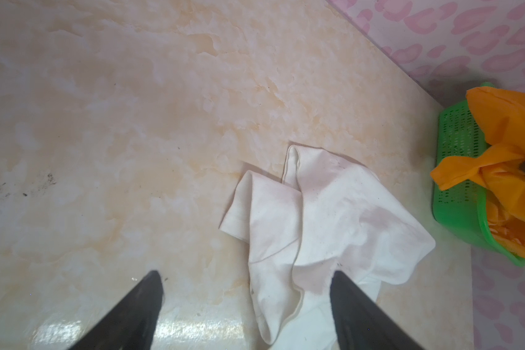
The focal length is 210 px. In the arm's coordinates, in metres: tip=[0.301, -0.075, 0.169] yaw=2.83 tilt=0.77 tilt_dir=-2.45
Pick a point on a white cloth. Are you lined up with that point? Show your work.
White cloth: pixel (318, 223)
Going straight down, the gripper lands at: (176, 234)
Gap right in the image ≈ 0.177 m
Gap up in the image ≈ 0.007 m
Image right, in the arm's axes = (cos(yaw), sin(yaw)) = (cos(2.83), sin(2.83)) = (-0.952, 0.307)
Image up, in the arm's axes = (-sin(yaw), cos(yaw)) = (-0.307, -0.952)
Move = gap right × image right + gap up × image up = 0.177 × (-0.952, 0.307) + 0.007 × (-0.307, -0.952) = (-0.171, 0.048) m
New position = tip + move = (0.301, -0.075) + (-0.171, 0.048) = (0.130, -0.027) m
Distance to move = √((-0.171)² + 0.048²) = 0.178 m
Lined up (within 0.02 m)? 0.178 ≥ 0.02, so no
